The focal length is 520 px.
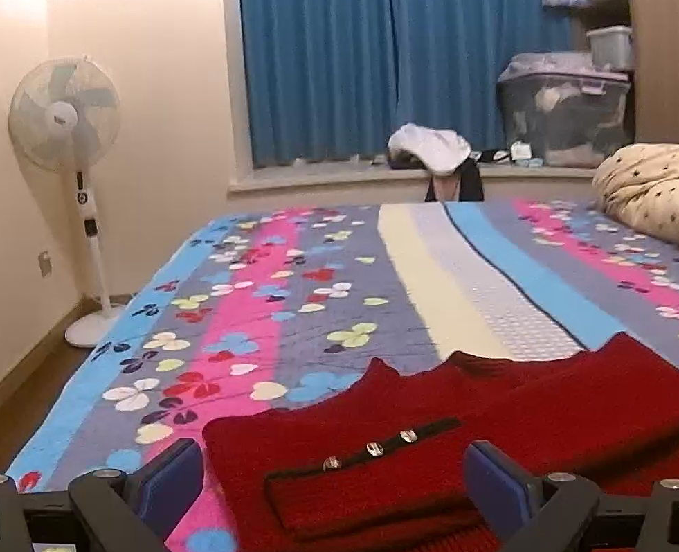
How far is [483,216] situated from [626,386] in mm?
1067

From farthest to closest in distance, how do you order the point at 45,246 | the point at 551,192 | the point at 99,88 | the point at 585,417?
the point at 551,192 > the point at 45,246 > the point at 99,88 > the point at 585,417

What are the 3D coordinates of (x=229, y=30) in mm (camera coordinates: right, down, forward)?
(-479, -1092, 2068)

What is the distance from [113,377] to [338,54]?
2.33 meters

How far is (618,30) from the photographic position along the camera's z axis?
7.013ft

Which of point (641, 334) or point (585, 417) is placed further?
point (641, 334)

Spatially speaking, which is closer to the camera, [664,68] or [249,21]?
[664,68]

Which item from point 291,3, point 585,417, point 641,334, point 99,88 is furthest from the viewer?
point 291,3

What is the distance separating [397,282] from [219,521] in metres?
0.61

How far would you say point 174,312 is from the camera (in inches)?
31.78

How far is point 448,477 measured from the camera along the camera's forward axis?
344 millimetres

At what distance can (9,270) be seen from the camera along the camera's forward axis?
61.72 inches

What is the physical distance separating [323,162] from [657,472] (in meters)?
2.49

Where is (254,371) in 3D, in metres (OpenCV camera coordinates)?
(-0.102, 0.113, 0.603)

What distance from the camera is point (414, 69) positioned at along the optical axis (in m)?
2.55

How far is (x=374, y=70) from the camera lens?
2.56 meters

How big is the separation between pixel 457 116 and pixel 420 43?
1.445ft

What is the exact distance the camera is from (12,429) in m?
1.30

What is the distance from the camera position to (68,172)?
172.9 cm

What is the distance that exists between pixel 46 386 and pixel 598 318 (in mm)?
1669

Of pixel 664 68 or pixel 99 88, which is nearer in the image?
pixel 99 88

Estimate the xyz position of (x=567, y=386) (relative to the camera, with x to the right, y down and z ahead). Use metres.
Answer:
(0.216, 0.101, 0.444)

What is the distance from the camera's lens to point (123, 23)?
72.11 inches
